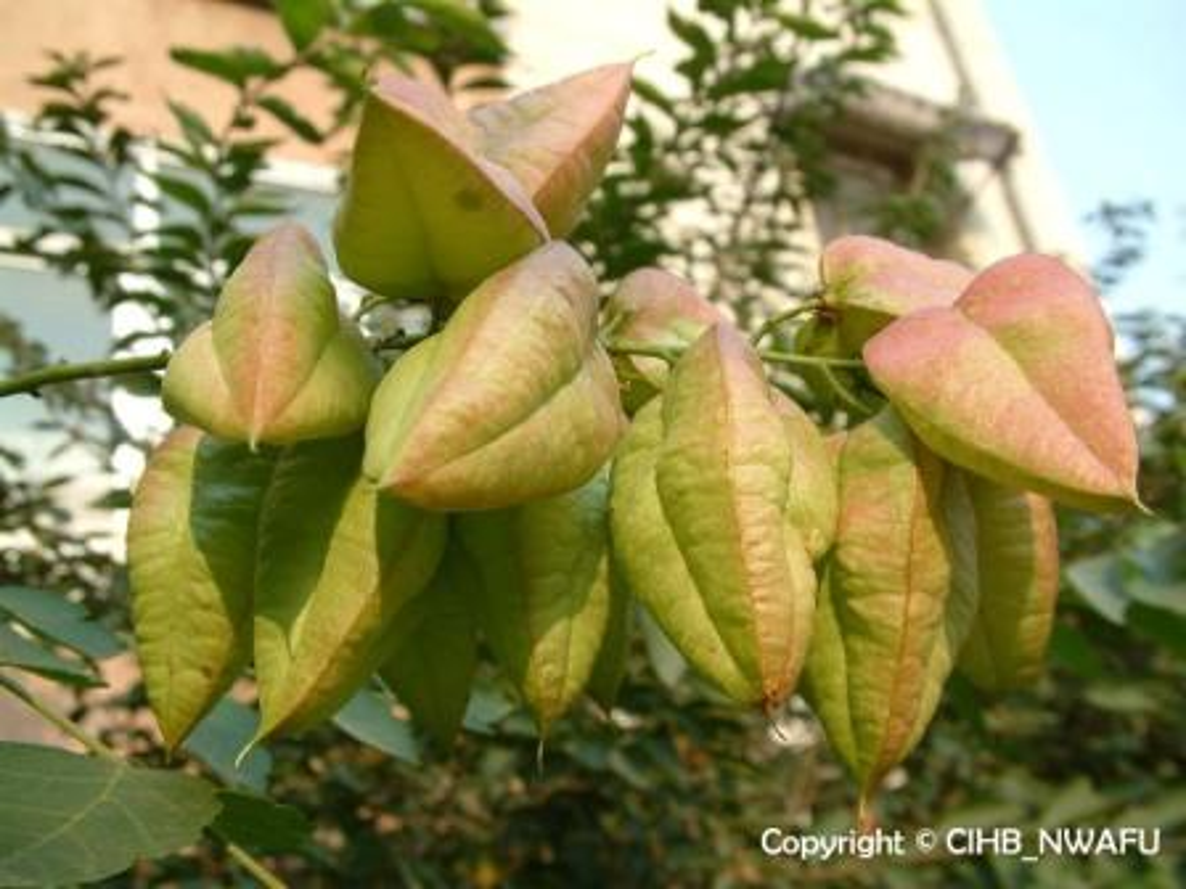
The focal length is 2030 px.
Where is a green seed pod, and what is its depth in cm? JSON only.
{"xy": [890, 601], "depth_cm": 24.6}
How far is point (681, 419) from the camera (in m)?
0.247
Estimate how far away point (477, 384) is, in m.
0.226
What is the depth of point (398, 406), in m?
0.233
